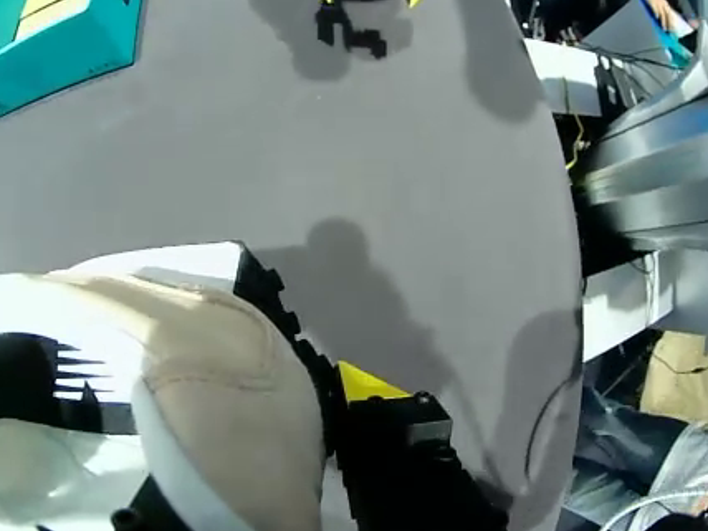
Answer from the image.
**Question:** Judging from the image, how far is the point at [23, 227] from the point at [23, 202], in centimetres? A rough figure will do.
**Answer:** 4

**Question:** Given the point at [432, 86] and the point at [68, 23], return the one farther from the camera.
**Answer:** point at [432, 86]

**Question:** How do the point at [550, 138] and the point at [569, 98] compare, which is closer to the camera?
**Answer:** point at [550, 138]

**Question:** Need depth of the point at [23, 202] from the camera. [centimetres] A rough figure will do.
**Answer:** 33

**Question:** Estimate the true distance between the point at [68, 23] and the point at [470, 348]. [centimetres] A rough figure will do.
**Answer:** 63

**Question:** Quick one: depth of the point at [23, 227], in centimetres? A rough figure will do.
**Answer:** 33

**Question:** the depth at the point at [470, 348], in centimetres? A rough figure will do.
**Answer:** 43

